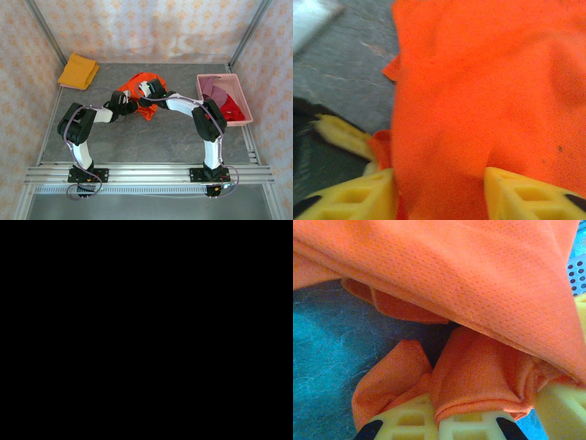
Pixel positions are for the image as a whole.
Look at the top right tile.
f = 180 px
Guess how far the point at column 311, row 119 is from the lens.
10.0 cm
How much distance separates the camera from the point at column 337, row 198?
6.4 cm
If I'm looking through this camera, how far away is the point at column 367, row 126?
17.6 cm
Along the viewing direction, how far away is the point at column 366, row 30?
21.5 cm
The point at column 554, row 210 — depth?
5.8 cm
